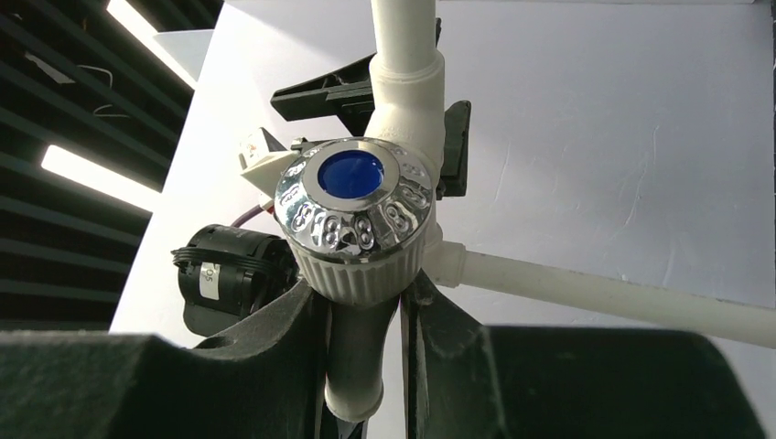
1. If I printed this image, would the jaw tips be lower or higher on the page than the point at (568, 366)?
Higher
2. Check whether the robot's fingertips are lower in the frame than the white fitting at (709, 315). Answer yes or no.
No
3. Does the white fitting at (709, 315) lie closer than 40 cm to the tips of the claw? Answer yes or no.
Yes
